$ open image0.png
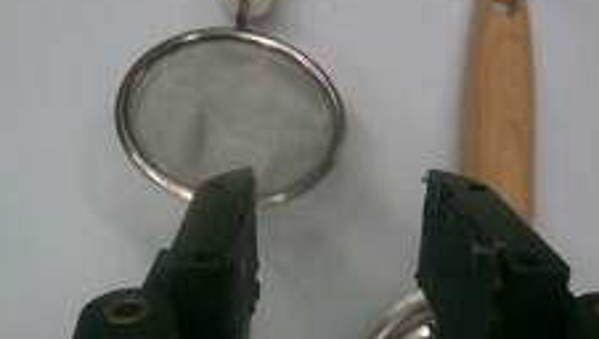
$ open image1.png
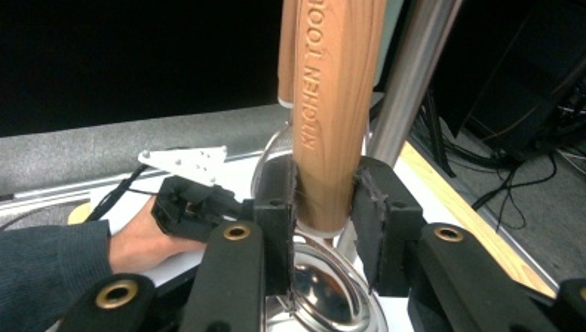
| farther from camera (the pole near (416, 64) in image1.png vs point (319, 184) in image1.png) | pole near (416, 64) in image1.png |
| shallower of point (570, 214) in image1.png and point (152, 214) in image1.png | point (152, 214) in image1.png |
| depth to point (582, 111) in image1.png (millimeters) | 1414 |
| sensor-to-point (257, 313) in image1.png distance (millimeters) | 51 |
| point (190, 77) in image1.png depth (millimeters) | 1232 |
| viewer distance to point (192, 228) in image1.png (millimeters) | 335 |
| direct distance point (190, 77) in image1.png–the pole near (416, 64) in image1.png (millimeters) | 1213 |
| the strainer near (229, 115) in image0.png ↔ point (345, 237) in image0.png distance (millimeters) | 60 |
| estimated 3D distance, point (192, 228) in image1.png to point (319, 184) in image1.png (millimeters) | 271 |
